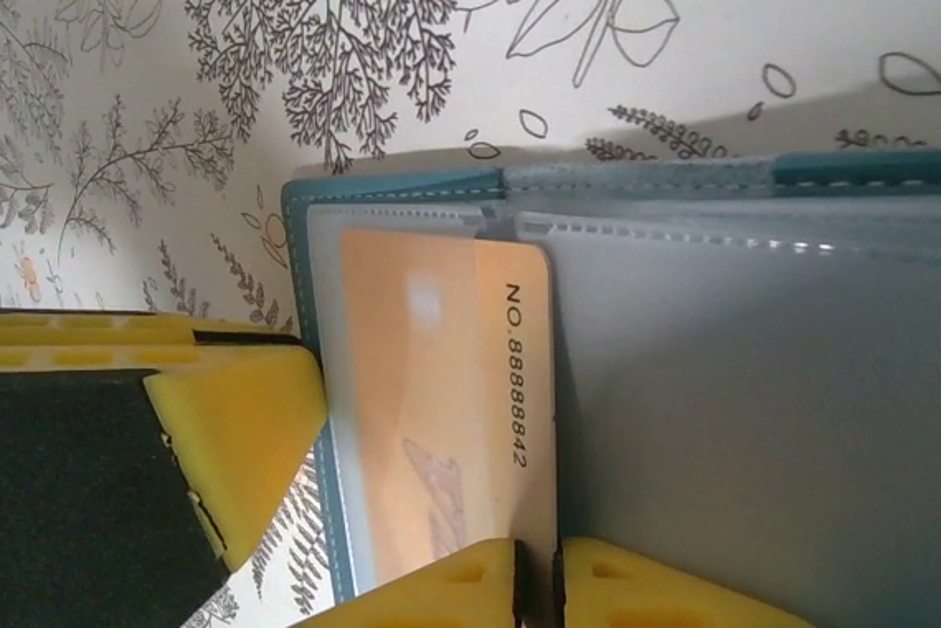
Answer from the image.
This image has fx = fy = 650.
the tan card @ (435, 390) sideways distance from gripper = 1.6 centimeters left
